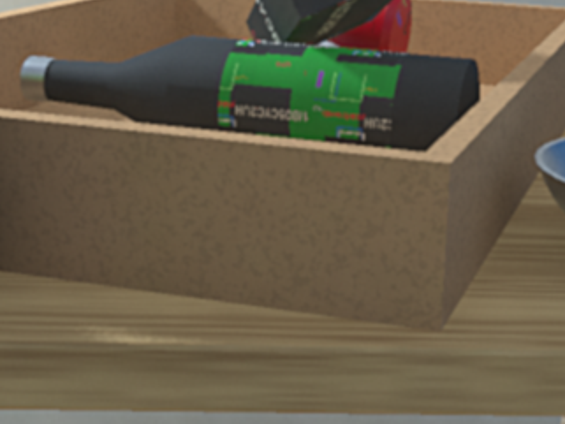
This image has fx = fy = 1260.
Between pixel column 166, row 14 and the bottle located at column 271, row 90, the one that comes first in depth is the bottle located at column 271, row 90.
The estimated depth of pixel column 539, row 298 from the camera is 58.6 cm.
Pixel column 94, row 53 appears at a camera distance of 104.3 cm.
